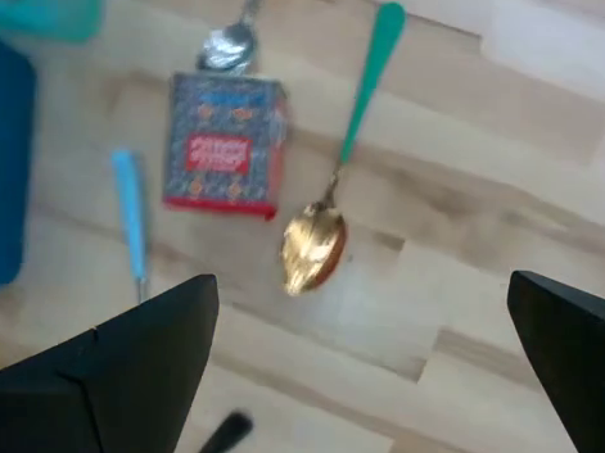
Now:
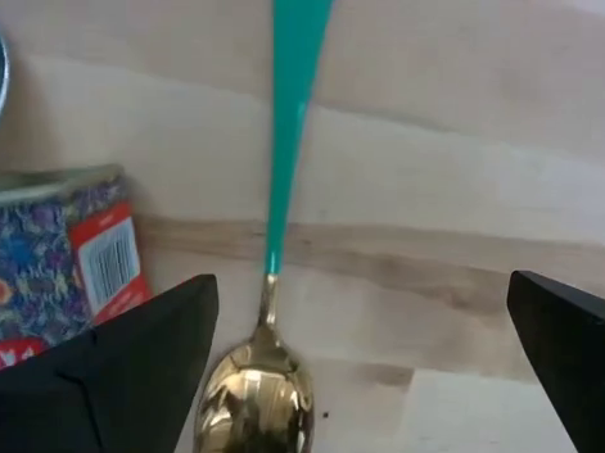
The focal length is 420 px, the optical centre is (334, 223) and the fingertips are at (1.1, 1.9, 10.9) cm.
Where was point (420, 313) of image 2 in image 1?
[413, 206]
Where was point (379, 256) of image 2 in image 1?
[397, 169]
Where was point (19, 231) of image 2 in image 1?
[262, 91]
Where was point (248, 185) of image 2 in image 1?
[340, 119]
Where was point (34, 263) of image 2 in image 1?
[262, 105]
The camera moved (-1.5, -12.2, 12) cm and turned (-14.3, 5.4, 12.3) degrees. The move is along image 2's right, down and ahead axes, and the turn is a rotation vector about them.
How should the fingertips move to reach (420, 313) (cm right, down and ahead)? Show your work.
Match in image 1: (413, 206)
Lens distortion: small
Corrected for the turn = (413, 206) rotated by (14.3, -5.4, -12.3) degrees = (358, 86)
Disparity in y = 86 − 313 = -227 px
Pixels from centre = 86 − 223 = -137 px
Depth = (focal length × move down − pixels from centre × move ahead) / disparity = (420 × (-12.2) − (-137) × 12) / (-227) = (-5124 − (-1644)) / (-227) = -3480 / (-227) = 15.3 cm
Right of the camera = (x − centre x) × depth / focal length = (420 − 334) × 15.3 / 420 = 3.1 cm
Down from the camera = (y − centre y) × depth / focal length = (313 − 223) × 15.3 / 420 = 3.3 cm
From the fingertips = (right, down, depth) − fingertips = (3.1, 3.3, 15.3) − (1.1, 1.9, 10.9) = (2.0, 1.4, 4.4) cm
If I closed now, would that point be between the fingertips? no
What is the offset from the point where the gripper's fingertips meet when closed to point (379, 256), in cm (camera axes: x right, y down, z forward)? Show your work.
Match in image 1: (397, 169)
Lens distortion: small
Corrected for the turn = (397, 169) rotated by (14.3, -5.4, -12.3) degrees = (335, 49)
Disparity in y = 49 − 256 = -207 px
Pixels from centre = 49 − 223 = -174 px
Depth = (focal length × move down − pixels from centre × move ahead) / disparity = (420 × (-12.2) − (-174) × 12) / (-207) = (-5124 − (-2088)) / (-207) = -3036 / (-207) = 14.7 cm
Right of the camera = (x − centre x) × depth / focal length = (379 − 334) × 14.7 / 420 = 1.6 cm
Down from the camera = (y − centre y) × depth / focal length = (256 − 223) × 14.7 / 420 = 1.2 cm
From the fingertips = (right, down, depth) − fingertips = (1.6, 1.2, 14.7) − (1.1, 1.9, 10.9) = (0.5, -0.7, 3.8) cm
If I closed now, would that point be between the fingertips? no
